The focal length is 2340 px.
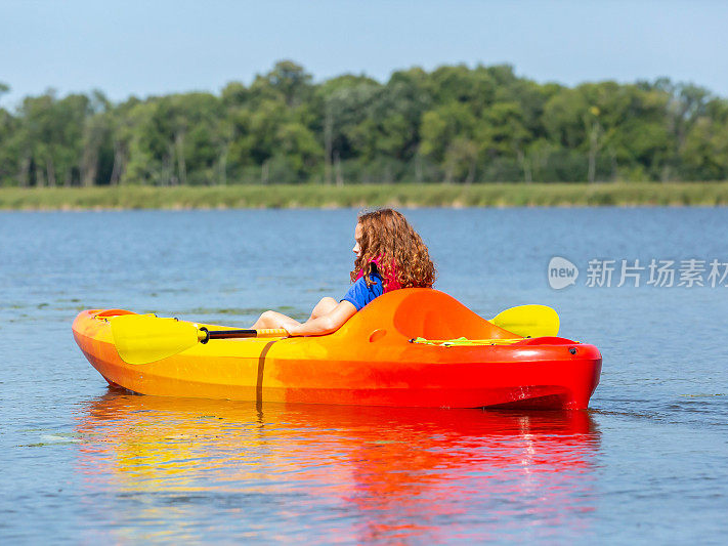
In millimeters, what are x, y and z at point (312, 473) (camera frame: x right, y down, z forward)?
(-277, 1088, 12664)

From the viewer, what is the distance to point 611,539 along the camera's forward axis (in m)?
10.3

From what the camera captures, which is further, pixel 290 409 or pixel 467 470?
pixel 290 409

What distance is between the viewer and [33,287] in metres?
39.8

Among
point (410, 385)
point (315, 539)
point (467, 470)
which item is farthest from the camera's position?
point (410, 385)

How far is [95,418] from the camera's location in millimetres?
16376

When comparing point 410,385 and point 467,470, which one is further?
point 410,385

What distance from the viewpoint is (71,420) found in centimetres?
1616

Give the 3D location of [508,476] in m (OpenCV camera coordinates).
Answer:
(0.77, 1.08, 12.41)

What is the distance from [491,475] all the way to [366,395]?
3886mm

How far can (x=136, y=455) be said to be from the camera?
1373 centimetres

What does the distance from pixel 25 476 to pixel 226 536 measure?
2635 mm

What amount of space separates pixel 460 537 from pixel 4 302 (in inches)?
956

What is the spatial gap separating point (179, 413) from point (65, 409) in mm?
929

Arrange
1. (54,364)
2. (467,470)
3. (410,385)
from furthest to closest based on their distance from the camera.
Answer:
(54,364)
(410,385)
(467,470)

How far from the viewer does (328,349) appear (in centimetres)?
1638

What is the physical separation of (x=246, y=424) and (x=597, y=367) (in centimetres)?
238

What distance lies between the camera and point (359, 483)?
1223cm

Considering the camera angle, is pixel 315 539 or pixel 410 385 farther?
pixel 410 385

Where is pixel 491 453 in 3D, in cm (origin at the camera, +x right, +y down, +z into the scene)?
(75, 105, 1362)

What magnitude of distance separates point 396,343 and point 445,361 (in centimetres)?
48

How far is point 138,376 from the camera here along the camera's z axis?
18.3 metres

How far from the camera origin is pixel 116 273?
46878 millimetres
